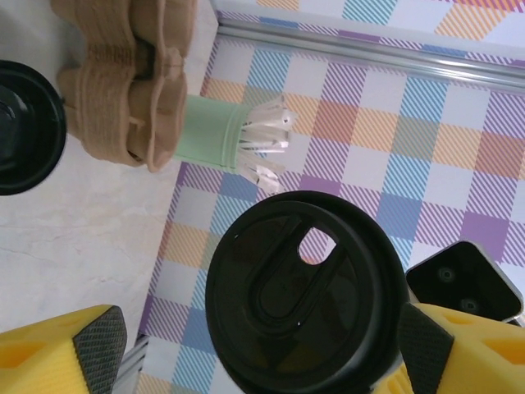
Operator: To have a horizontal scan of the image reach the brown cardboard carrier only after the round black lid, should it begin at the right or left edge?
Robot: right
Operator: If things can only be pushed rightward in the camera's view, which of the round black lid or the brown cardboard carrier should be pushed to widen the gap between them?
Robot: the round black lid
